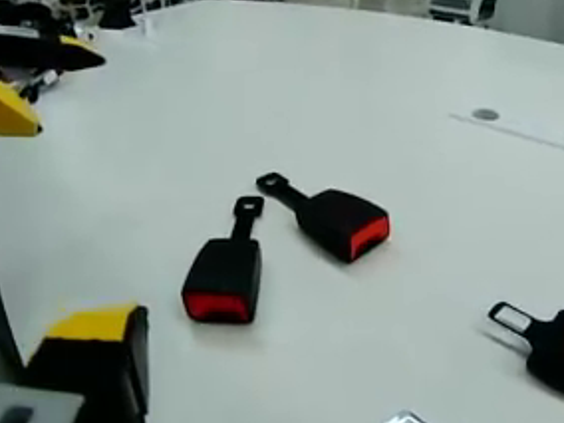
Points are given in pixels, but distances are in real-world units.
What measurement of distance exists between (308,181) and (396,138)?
140 millimetres

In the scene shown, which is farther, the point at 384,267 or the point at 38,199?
the point at 38,199

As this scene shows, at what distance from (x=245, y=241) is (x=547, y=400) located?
0.248m

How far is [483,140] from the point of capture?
1.554 feet

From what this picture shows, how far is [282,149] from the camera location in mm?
504

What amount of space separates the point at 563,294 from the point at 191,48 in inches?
37.64

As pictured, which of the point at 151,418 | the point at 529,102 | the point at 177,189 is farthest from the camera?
the point at 529,102

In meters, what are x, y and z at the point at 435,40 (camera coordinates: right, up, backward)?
(0.363, 0.405, -0.890)

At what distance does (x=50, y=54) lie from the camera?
308 millimetres

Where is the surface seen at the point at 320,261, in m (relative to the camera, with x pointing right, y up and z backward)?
(0.031, -0.041, -0.341)

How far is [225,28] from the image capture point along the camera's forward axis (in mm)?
1144

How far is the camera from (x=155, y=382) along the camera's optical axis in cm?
25.9

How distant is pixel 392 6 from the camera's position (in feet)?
15.254

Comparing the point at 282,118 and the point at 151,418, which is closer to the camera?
the point at 151,418

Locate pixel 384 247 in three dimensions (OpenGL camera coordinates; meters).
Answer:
(0.085, -0.031, -0.345)

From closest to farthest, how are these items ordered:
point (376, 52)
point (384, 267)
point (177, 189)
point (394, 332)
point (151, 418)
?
point (151, 418)
point (394, 332)
point (384, 267)
point (177, 189)
point (376, 52)

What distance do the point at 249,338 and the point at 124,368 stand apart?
20.1 centimetres

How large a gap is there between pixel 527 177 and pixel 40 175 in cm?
60.2

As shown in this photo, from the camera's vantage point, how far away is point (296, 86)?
68.5 cm

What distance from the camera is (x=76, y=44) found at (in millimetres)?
321

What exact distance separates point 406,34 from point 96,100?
0.746 metres

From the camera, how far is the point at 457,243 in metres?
0.336

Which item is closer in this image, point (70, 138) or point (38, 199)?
point (38, 199)
